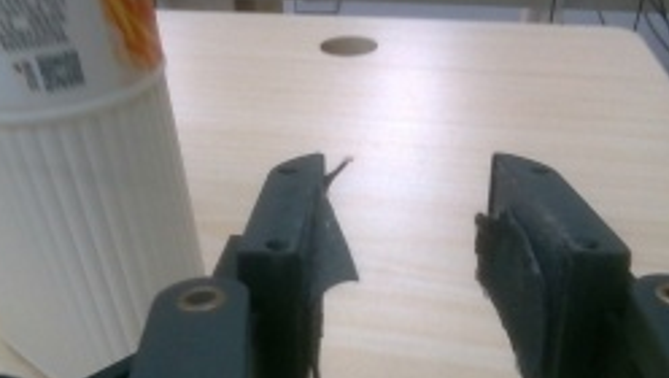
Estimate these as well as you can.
### Estimate how far point <573, 209> lies from the bottle at <28, 82> in the physical scene.
0.126 m

### How much extra distance from the camera does point <373, 47> have compared with point <222, 222>?
0.205 m

### From the camera's point of view, which is nearer: point <619, 365> or the bottle at <28, 82>?
point <619, 365>

### Any idea how far point <432, 360> is from point <403, 255>?
0.062 m

### Is point <354, 190> farther from the camera than point <573, 209>? Write 1 for yes and 0 for no.
1

